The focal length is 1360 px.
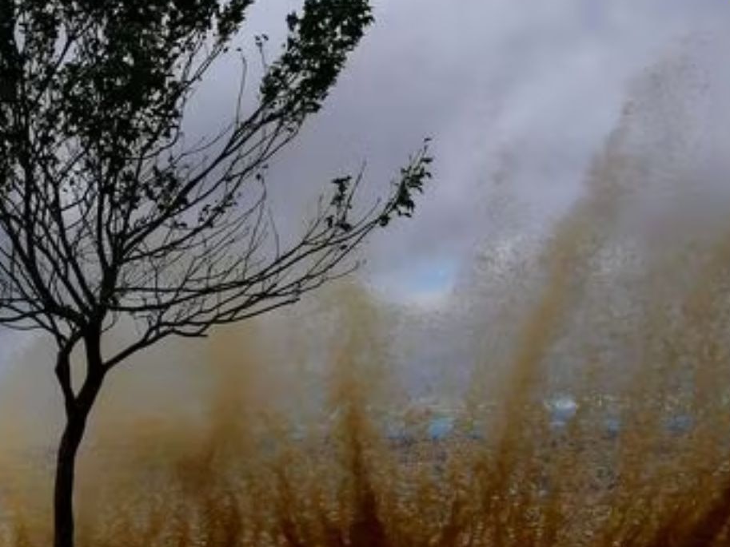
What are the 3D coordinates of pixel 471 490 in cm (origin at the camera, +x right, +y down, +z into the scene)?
(134, 274, 1710)

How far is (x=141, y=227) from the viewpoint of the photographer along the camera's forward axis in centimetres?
1121

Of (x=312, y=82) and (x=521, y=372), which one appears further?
(x=521, y=372)

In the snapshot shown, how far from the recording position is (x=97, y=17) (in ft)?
37.0

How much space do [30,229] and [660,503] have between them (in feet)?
30.7

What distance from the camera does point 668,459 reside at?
56.0 ft

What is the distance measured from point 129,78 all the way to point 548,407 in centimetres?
827

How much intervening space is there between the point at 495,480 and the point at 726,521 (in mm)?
2919

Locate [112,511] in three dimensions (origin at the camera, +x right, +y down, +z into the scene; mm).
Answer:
(-3294, 3107, 17818)

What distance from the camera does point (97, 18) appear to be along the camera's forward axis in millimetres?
11294

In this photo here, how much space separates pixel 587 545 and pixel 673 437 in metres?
1.73

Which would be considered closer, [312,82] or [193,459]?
[312,82]

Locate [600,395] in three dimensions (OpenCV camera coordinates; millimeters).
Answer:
(2984, 1553, 17218)

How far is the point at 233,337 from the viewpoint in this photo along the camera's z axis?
57.6 feet

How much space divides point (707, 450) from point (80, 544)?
319 inches

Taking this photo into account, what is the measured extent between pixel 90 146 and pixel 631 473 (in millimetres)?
8877

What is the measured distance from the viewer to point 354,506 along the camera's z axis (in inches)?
670

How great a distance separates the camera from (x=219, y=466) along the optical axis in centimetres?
1754

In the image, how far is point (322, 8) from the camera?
11.5 meters

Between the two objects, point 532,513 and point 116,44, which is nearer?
point 116,44

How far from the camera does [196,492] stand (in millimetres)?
17497
